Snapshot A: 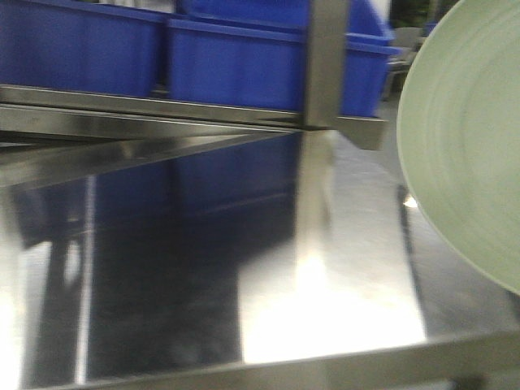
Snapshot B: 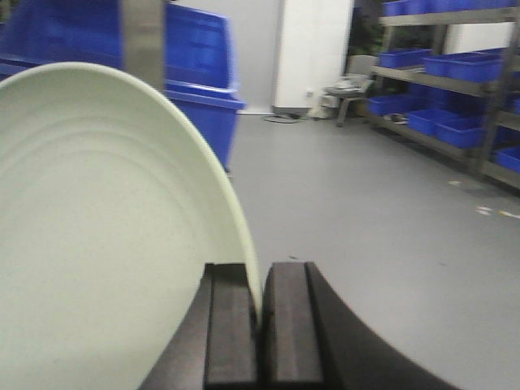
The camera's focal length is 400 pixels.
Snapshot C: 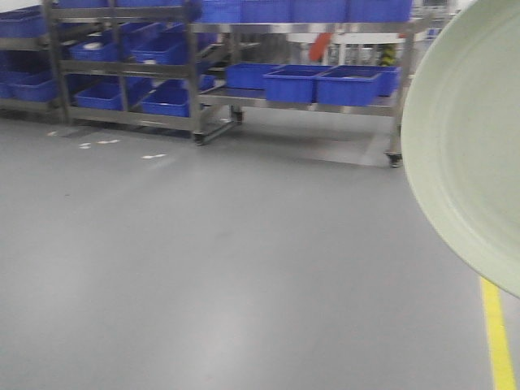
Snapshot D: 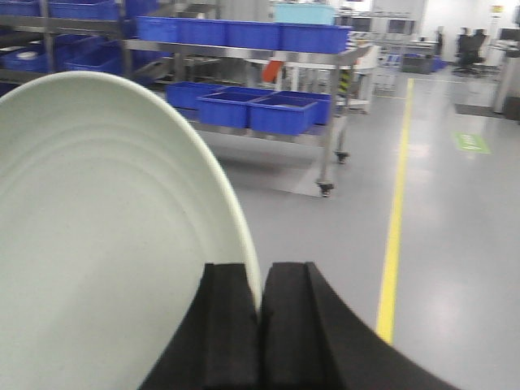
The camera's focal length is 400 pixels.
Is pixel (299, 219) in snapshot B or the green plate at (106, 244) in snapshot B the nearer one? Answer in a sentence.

In the depth comparison of pixel (299, 219) in snapshot B and the green plate at (106, 244) in snapshot B, the closer one is the green plate at (106, 244) in snapshot B.

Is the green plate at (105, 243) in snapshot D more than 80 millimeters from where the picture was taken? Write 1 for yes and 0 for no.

1

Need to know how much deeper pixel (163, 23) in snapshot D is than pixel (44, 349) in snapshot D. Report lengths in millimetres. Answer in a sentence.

The depth of pixel (163, 23) in snapshot D exceeds that of pixel (44, 349) in snapshot D by 2167 millimeters.

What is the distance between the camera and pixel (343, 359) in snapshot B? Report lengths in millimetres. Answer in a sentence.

As far as I can tell, pixel (343, 359) in snapshot B is 73 millimeters from the camera.

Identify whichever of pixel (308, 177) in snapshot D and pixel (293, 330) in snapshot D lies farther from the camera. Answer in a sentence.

Checking pixel (308, 177) in snapshot D against pixel (293, 330) in snapshot D, the farther from the camera turns out to be pixel (308, 177) in snapshot D.

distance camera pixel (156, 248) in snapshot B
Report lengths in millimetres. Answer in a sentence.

Pixel (156, 248) in snapshot B has a depth from the camera of 156 millimeters.

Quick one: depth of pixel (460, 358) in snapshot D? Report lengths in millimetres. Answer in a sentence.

The estimated depth of pixel (460, 358) in snapshot D from the camera is 1394 millimeters.

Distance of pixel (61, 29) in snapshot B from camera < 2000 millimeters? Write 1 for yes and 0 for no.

1

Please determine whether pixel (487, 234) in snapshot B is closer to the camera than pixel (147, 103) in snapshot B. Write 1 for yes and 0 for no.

0

